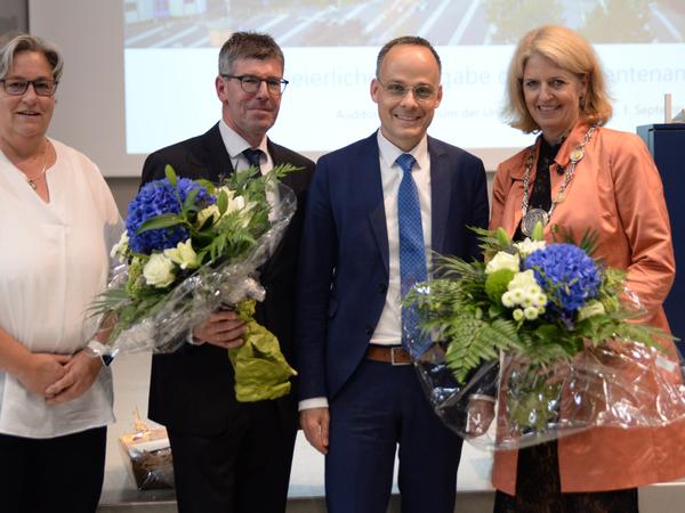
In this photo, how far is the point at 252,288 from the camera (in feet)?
7.30

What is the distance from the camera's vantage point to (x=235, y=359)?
2.32 metres

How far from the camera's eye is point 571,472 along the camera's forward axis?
7.45 feet

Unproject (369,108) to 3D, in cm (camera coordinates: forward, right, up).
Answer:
(697, 20, 109)

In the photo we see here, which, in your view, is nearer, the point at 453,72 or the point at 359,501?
the point at 359,501

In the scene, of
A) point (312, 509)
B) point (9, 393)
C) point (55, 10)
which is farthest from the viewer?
point (55, 10)

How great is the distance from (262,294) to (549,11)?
214 inches

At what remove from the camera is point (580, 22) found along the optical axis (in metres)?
7.04

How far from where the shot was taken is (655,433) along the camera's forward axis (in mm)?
2301

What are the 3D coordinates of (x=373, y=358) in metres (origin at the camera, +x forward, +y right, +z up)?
(2.37, 0.08, -0.26)

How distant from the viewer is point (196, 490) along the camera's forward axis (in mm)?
2432

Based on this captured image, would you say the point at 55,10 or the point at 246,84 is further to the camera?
the point at 55,10

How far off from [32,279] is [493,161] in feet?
17.2

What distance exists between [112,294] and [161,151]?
1.83 feet

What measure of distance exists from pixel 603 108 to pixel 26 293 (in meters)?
1.53

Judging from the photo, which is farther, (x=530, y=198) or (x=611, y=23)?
(x=611, y=23)

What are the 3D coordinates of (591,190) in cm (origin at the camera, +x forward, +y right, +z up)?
(232, 61, 16)

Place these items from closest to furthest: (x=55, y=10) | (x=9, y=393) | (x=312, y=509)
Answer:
(x=9, y=393) → (x=312, y=509) → (x=55, y=10)

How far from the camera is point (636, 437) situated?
7.48 ft

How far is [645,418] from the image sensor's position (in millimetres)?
2078

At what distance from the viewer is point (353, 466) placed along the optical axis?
7.72ft

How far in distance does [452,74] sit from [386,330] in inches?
194

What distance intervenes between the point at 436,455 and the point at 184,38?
520 centimetres
